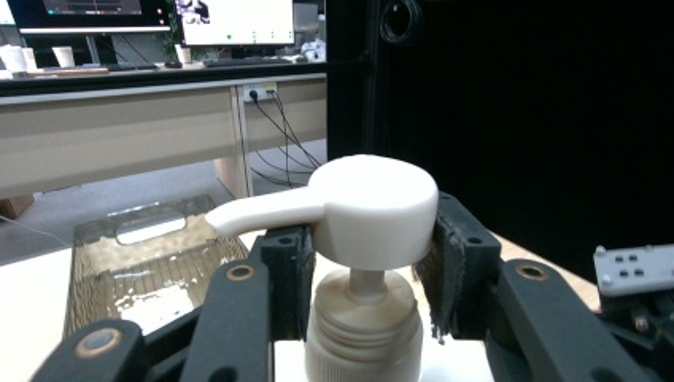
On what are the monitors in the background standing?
On a desk
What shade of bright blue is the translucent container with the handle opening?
The translucent container is not bright blue; it is brownish.
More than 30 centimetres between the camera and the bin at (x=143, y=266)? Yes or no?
yes
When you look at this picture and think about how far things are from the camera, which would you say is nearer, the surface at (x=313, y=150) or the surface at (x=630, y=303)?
the surface at (x=630, y=303)
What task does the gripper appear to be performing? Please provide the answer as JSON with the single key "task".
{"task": "gripping the pump top of a bottle"}
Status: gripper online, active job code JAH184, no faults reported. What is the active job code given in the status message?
JAH184
